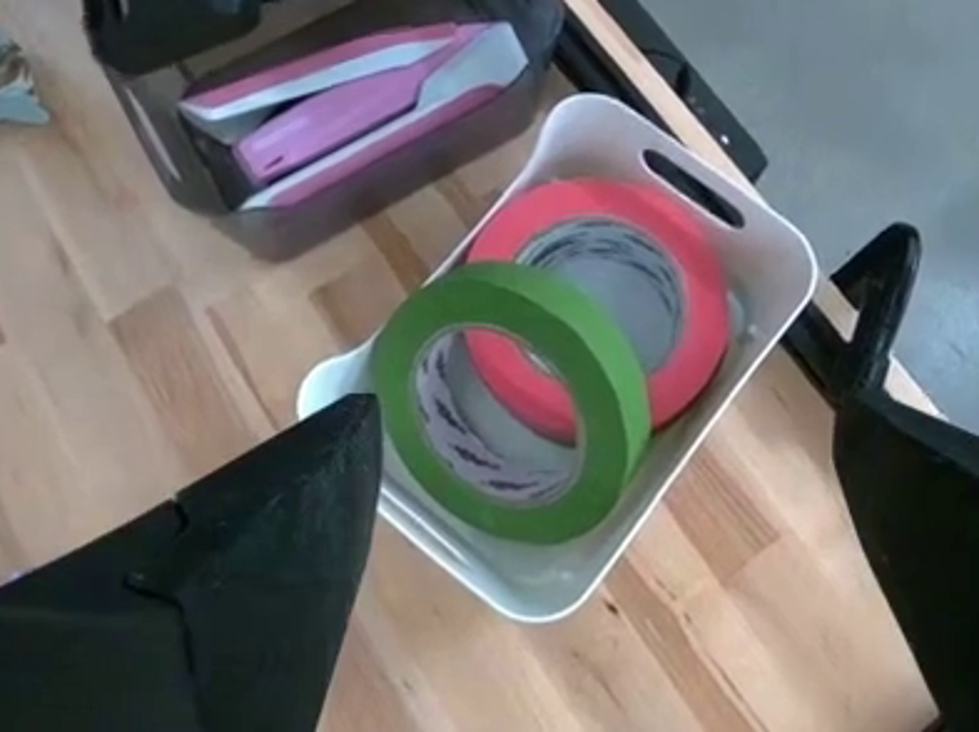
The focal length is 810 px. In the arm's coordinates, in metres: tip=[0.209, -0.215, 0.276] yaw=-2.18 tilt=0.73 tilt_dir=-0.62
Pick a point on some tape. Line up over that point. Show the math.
Tape: at (534, 499)
Where the gripper would land: (563, 543)
Offset right in the image ≈ -0.013 m
Offset up in the image ≈ 0.018 m
Image right, in the arm's axes = (cos(yaw), sin(yaw)) = (cos(-2.18), sin(-2.18)) = (-0.572, -0.820)
Image up, in the arm's axes = (-sin(yaw), cos(yaw)) = (0.820, -0.572)
Move = offset right × image right + offset up × image up = -0.013 × (-0.572, -0.820) + 0.018 × (0.820, -0.572) = (0.022, 0.000) m
Target = tip + move = (0.209, -0.215) + (0.022, 0.000) = (0.231, -0.215) m
Distance to move = √(0.022² + 0.000²) = 0.022 m
Lined up already (within 0.02 m)? 0.022 ≥ 0.02, so no
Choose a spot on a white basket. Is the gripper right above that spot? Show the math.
White basket: at (534, 581)
Where the gripper would land: (563, 543)
Offset right in the image ≈ -0.013 m
Offset up in the image ≈ -0.015 m
Image right, in the arm's axes = (cos(yaw), sin(yaw)) = (cos(-2.18), sin(-2.18)) = (-0.572, -0.820)
Image up, in the arm's axes = (-sin(yaw), cos(yaw)) = (0.820, -0.572)
Move = offset right × image right + offset up × image up = -0.013 × (-0.572, -0.820) + (-0.015) × (0.820, -0.572) = (-0.005, 0.019) m
Target = tip + move = (0.209, -0.215) + (-0.005, 0.019) = (0.204, -0.196) m
Distance to move = √((-0.005)² + 0.019²) = 0.01965 m
Lined up (within 0.02 m)? 0.01965 < 0.02, so yes
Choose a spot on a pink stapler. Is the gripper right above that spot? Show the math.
Pink stapler: at (394, 83)
Where the gripper would land: (563, 543)
Offset right in the image ≈ -0.086 m
Offset up in the image ≈ 0.226 m
Image right, in the arm's axes = (cos(yaw), sin(yaw)) = (cos(-2.18), sin(-2.18)) = (-0.572, -0.820)
Image up, in the arm's axes = (-sin(yaw), cos(yaw)) = (0.820, -0.572)
Move = offset right × image right + offset up × image up = -0.086 × (-0.572, -0.820) + 0.226 × (0.820, -0.572) = (0.235, -0.059) m
Target = tip + move = (0.209, -0.215) + (0.235, -0.059) = (0.444, -0.274) m
Distance to move = √(0.235² + (-0.059)²) = 0.242 m
Lined up (within 0.02 m)? 0.242 ≥ 0.02, so no
